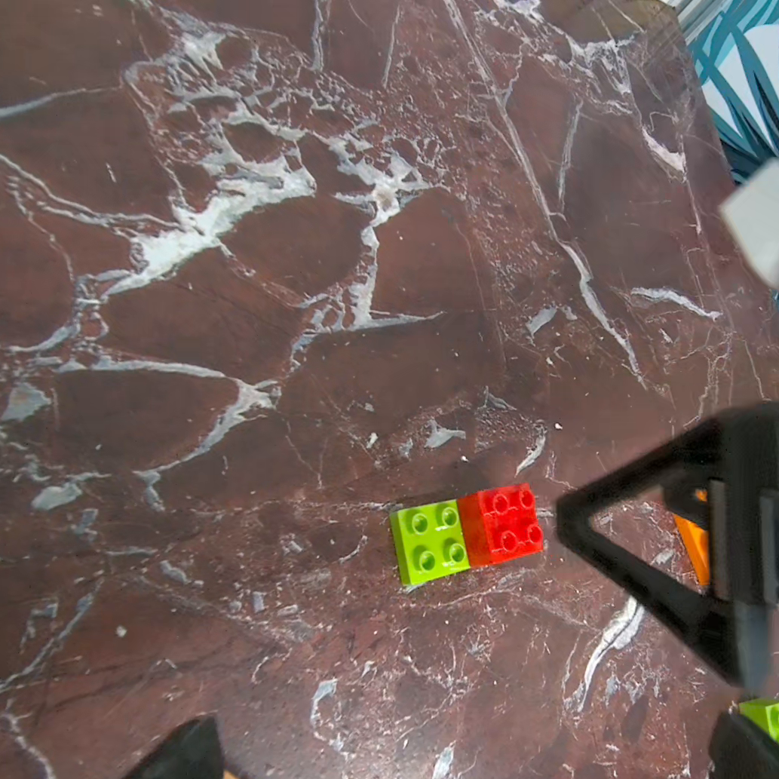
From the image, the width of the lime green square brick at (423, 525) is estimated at 3.3 centimetres.
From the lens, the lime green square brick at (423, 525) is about 23.2 centimetres away.
